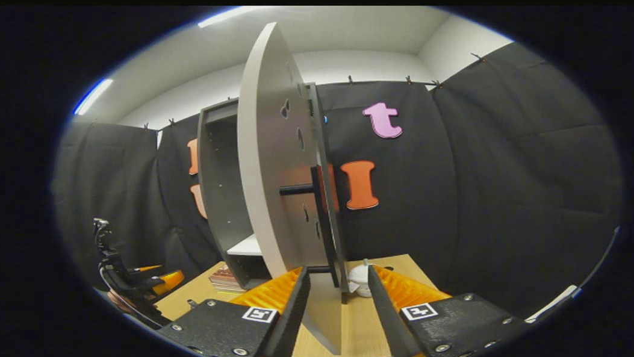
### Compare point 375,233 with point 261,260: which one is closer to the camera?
The nearer one is point 261,260.

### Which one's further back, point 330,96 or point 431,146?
Farther: point 330,96

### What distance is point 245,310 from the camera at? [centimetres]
Estimated at 6.2 cm.

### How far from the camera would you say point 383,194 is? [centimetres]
It's roughly 95.3 cm from the lens.

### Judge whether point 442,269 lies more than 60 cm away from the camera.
yep

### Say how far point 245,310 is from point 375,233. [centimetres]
Roughly 100.8 cm.

